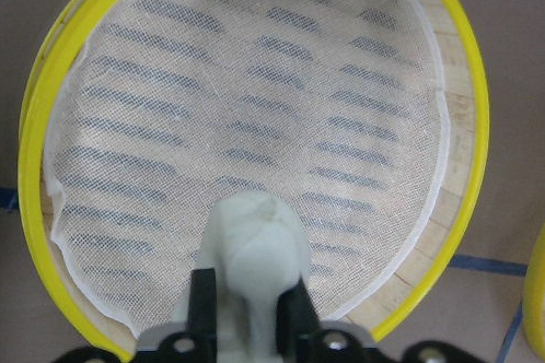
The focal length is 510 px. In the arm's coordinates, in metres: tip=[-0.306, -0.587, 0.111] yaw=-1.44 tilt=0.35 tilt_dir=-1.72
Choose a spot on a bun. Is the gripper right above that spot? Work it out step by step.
Bun: at (253, 241)
Spot straight below the gripper: (245, 304)
Error right in the image ≈ 0.005 m
Error up in the image ≈ 0.020 m
Image right, in the arm's axes = (cos(yaw), sin(yaw)) = (cos(-1.44), sin(-1.44)) = (0.130, -0.991)
Image up, in the arm's axes = (-sin(yaw), cos(yaw)) = (0.991, 0.130)
Move = error right × image right + error up × image up = 0.005 × (0.130, -0.991) + 0.020 × (0.991, 0.130) = (0.020, -0.002) m
Goal = tip + move = (-0.306, -0.587) + (0.020, -0.002) = (-0.286, -0.589) m
Length of the move = √(0.020² + (-0.002)²) = 0.02010 m
Lined up (within 0.02 m)? 0.02010 ≥ 0.02, so no
